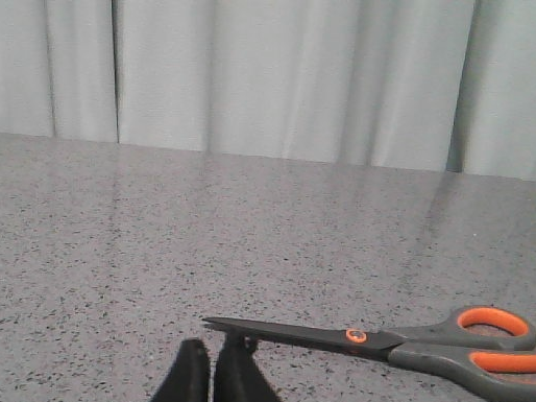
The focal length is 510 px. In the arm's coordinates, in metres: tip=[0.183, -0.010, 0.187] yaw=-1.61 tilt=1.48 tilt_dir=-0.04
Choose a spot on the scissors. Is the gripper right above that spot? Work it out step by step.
Scissors: pixel (381, 344)
Where the gripper would land: below the picture
Error right in the picture ~ 0.098 m
Error up in the picture ~ 0.127 m
Picture right, in the arm's axes = (cos(yaw), sin(yaw)) = (cos(-1.61), sin(-1.61)) = (-0.039, -0.999)
Picture up, in the arm's axes = (-sin(yaw), cos(yaw)) = (0.999, -0.039)
Move = error right * picture right + error up * picture up = 0.098 * (-0.039, -0.999) + 0.127 * (0.999, -0.039) = (0.123, -0.103) m
New position = tip + move = (0.183, -0.010) + (0.123, -0.103) = (0.306, -0.113) m
Distance to move = sqrt(0.123**2 + (-0.103)**2) = 0.160 m
Lined up (within 0.02 m)? 0.160 >= 0.02, so no
